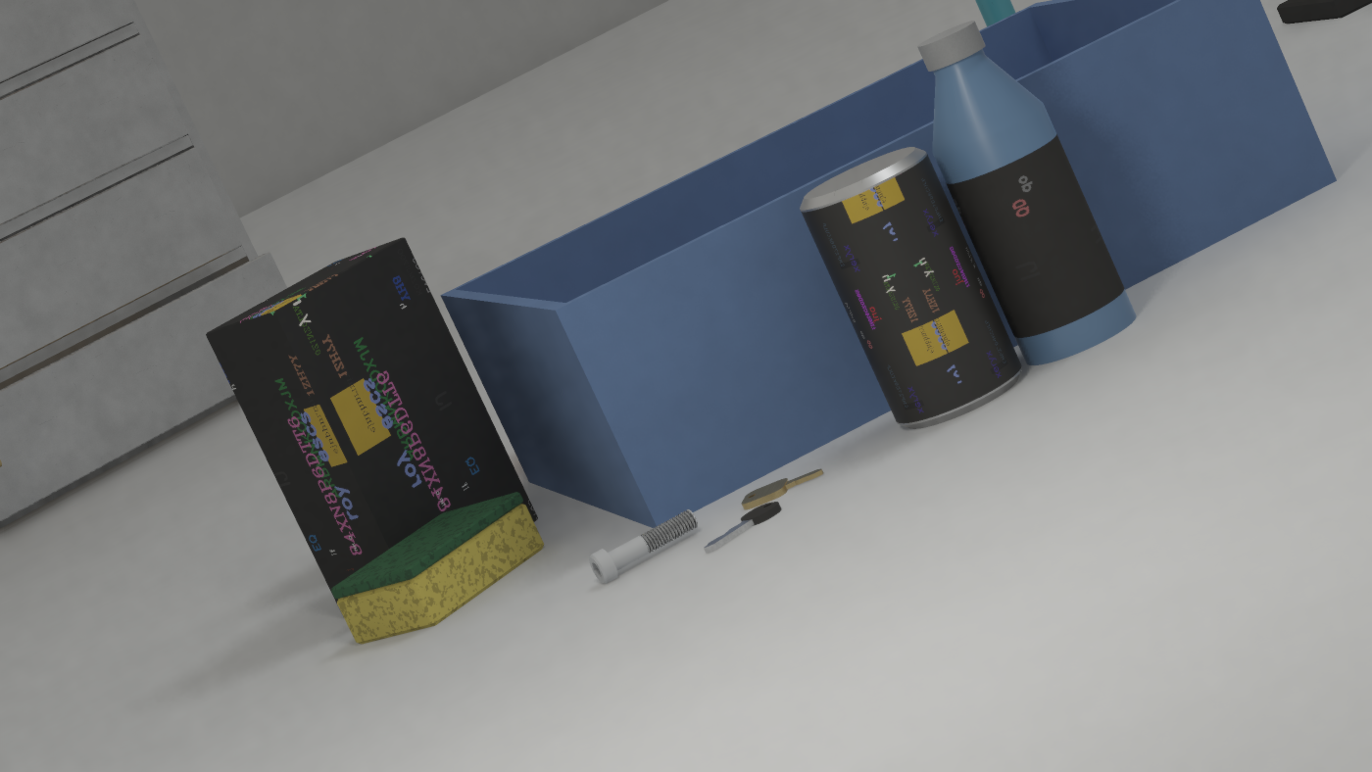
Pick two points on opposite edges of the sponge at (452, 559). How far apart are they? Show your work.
Actual size: about 10.9 cm
Edges: (350, 629), (526, 509)
Apparent size = sqrt((526 - 350)^2 + (629 - 509)^2) = 213 px
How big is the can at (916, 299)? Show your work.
Actual size: about 12.8 cm
Edges: (856, 166), (968, 412)
Apparent size = sqrt((968 - 856)^2 + (412 - 166)^2) = 270 px
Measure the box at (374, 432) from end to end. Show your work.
Actual size: about 14.3 cm
Edges: (302, 280), (419, 527)
Apparent size = sqrt((419 - 302)^2 + (527 - 280)^2) = 273 px
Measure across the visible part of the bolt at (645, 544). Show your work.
Actual size: about 5.6 cm
Edges: (593, 571), (695, 520)
Apparent size = sqrt((695 - 593)^2 + (571 - 520)^2) = 114 px
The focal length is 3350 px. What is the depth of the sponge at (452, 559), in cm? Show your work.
Depth = focal length * actual size / apparent size = 3350 * 10.9 / 213 = 171.4 cm
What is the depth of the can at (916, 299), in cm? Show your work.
Depth = focal length * actual size / apparent size = 3350 * 12.8 / 270 = 158.8 cm
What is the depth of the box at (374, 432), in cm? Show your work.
Depth = focal length * actual size / apparent size = 3350 * 14.3 / 273 = 175.5 cm
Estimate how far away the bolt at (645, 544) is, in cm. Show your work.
Depth = focal length * actual size / apparent size = 3350 * 5.6 / 114 = 164.6 cm
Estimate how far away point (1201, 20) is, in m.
1.701
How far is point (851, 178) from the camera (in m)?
1.586
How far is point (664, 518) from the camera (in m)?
1.642
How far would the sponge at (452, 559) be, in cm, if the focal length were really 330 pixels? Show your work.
Depth = focal length * actual size / apparent size = 330 * 10.9 / 213 = 16.9 cm
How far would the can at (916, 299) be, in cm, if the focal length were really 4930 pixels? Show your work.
Depth = focal length * actual size / apparent size = 4930 * 12.8 / 270 = 233.7 cm
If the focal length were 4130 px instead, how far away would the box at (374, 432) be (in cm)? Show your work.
Depth = focal length * actual size / apparent size = 4130 * 14.3 / 273 = 216.3 cm
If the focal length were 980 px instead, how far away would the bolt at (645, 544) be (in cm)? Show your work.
Depth = focal length * actual size / apparent size = 980 * 5.6 / 114 = 48.1 cm
